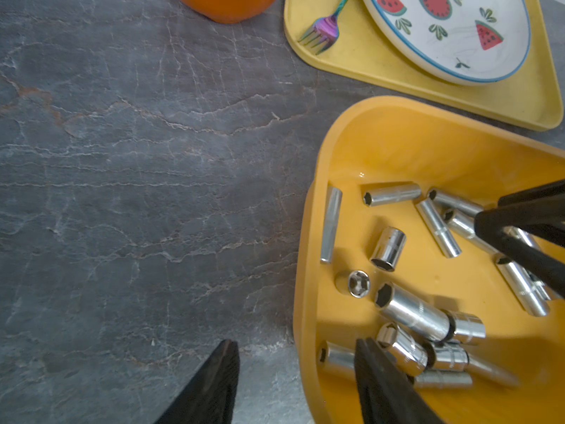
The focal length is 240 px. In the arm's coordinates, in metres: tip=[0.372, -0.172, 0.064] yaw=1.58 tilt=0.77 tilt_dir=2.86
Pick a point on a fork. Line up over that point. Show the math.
Fork: at (320, 28)
Spot straight below the gripper: (296, 349)
Gap right in the picture: about 0.034 m
Gap up in the picture: about 0.217 m
Picture right, in the arm's axes = (cos(yaw), sin(yaw)) = (cos(1.58), sin(1.58)) = (-0.009, 1.000)
Picture up, in the arm's axes = (-sin(yaw), cos(yaw)) = (-1.000, -0.009)
Move = gap right * picture right + gap up * picture up = 0.034 * (-0.009, 1.000) + 0.217 * (-1.000, -0.009) = (-0.217, 0.032) m
Target = tip + move = (0.372, -0.172) + (-0.217, 0.032) = (0.155, -0.140) m
Distance to move = sqrt((-0.217)^2 + 0.032^2) = 0.219 m
Lined up before moving (within 0.02 m)? 0.219 >= 0.02, so no
